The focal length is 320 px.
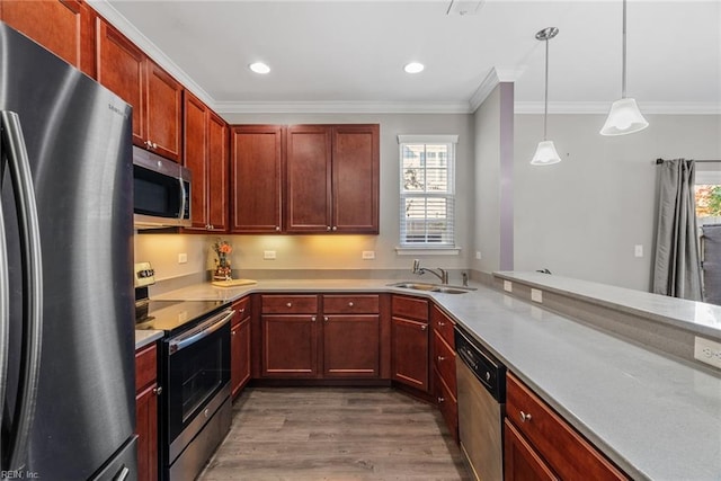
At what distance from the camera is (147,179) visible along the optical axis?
70.7 inches

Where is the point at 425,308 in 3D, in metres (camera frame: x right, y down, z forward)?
(0.52, 0.54, 2.57)

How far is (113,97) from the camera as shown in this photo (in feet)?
3.58

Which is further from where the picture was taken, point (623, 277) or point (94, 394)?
point (623, 277)

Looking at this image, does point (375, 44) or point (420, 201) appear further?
point (420, 201)

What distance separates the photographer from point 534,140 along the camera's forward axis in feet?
10.8

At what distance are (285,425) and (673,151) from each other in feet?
14.9

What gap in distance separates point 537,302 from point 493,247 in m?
0.81

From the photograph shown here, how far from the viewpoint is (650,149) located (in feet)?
11.0

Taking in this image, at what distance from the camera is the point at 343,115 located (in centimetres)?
334

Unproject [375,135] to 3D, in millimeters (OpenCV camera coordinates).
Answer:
(146, -1007, 3082)

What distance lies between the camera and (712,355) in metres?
1.07

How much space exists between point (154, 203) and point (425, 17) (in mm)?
1979

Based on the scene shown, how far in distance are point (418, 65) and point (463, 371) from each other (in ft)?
7.36

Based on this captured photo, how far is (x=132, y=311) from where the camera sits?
3.96 ft

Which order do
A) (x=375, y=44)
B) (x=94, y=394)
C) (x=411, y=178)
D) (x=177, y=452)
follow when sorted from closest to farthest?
1. (x=94, y=394)
2. (x=177, y=452)
3. (x=375, y=44)
4. (x=411, y=178)

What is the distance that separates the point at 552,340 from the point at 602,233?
2.61m

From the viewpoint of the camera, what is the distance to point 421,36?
2.17 metres

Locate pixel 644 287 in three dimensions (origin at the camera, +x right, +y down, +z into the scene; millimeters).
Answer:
(2952, 491, 3328)

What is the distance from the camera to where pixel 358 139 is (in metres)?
3.09

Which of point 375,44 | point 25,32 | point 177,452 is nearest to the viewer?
point 25,32

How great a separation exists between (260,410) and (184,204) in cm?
165

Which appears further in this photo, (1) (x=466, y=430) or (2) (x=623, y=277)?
(2) (x=623, y=277)
